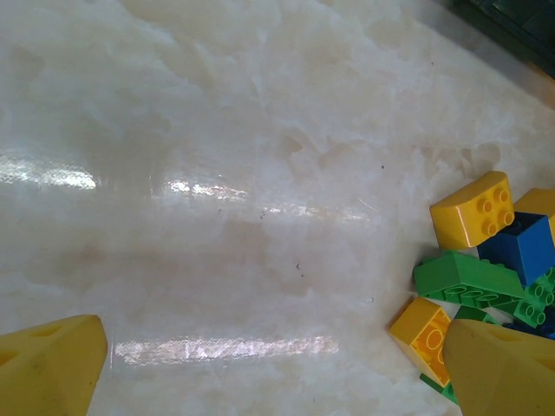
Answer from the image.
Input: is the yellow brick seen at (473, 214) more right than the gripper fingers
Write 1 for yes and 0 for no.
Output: 1
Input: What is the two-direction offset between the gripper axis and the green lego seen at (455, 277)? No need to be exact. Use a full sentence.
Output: The sideways and vertical offset from the gripper's axis to the green lego seen at (455, 277) is 11 cm to the right and 5 cm down.
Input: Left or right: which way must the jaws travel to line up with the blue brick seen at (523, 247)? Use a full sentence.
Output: The lateral correction needed for the blue brick seen at (523, 247) is to the right.
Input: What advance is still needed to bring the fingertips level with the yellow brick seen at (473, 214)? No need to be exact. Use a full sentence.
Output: The remaining forward travel before the fingers are even with the yellow brick seen at (473, 214) is 12 cm.
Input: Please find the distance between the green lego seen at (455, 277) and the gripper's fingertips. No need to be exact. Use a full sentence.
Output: The green lego seen at (455, 277) is located 15 cm from the end effector's fingertips.
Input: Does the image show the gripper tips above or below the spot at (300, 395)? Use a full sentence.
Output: The gripper tips appear above the spot at (300, 395) in the image.
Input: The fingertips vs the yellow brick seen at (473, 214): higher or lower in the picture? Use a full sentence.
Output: The fingertips are lower in the picture.
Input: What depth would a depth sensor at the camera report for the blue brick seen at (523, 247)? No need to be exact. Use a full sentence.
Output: The image puts the blue brick seen at (523, 247) at a depth of 22 cm.
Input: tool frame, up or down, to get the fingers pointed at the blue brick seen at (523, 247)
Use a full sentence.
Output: For pointing at the blue brick seen at (523, 247), the required vertical shift in the gripper frame is down.
